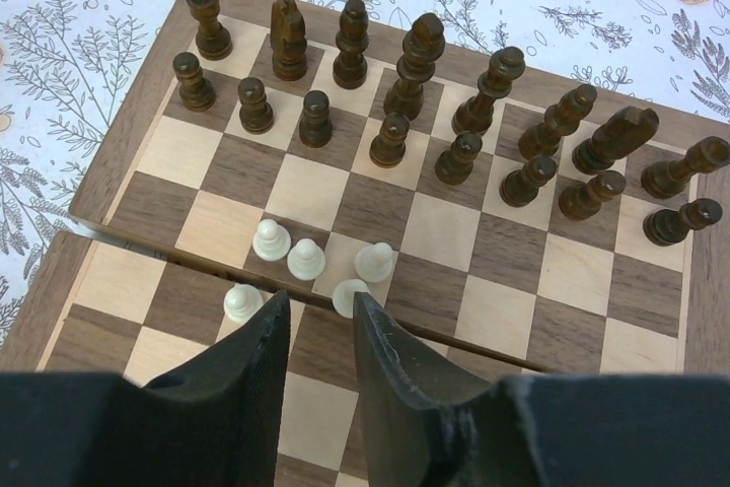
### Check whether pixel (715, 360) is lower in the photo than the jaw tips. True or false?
True.

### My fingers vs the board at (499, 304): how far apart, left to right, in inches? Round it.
Right: 3 in.

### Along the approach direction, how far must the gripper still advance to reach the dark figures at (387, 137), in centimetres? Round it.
Roughly 7 cm.

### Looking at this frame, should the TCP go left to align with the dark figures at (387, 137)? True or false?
False.

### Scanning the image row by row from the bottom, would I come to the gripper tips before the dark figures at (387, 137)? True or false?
True.

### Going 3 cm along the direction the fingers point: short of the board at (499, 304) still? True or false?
False.

